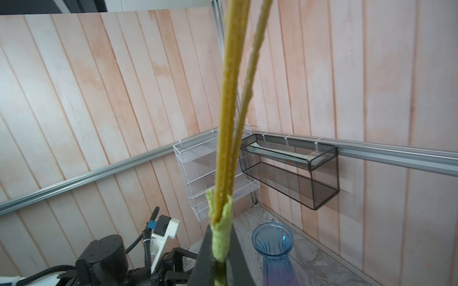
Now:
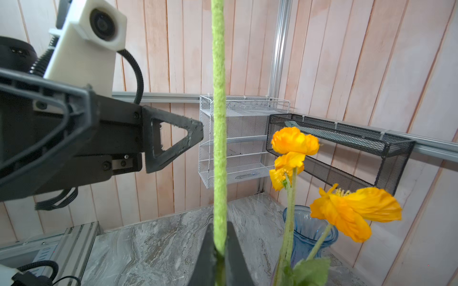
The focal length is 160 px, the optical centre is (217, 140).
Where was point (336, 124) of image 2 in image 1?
[286, 139]
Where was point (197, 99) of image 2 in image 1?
[172, 148]
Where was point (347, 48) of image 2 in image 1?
[277, 75]
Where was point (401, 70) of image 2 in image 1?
[315, 88]
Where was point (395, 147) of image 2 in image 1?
[321, 158]
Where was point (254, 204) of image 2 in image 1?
[249, 219]
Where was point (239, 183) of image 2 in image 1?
[233, 202]
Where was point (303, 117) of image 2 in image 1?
[263, 136]
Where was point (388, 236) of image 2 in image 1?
[353, 222]
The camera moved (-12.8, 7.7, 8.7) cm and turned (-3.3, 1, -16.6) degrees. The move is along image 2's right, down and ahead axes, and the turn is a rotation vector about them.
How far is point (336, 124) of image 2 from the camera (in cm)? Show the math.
In image 1: (286, 139)
Lens distortion: small
With the camera's turn undone = (286, 139) rotated by (3.3, -1, 16.6) degrees = (281, 149)
Parallax in x = 281 − 336 = -55 px
Pixels from centre = 281 − 217 = 64 px
Depth = (focal length × move right − pixels from centre × move ahead) / parallax = (160 × (-12.8) − 64 × 8.7) / (-55) = (-2048 − 556.8) / (-55) = -2604.8 / (-55) = 47.4 cm
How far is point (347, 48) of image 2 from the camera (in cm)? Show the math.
In image 1: (277, 75)
Lens distortion: small, but non-square pixels can throw off triangulation
Depth ≈ 48.2 cm
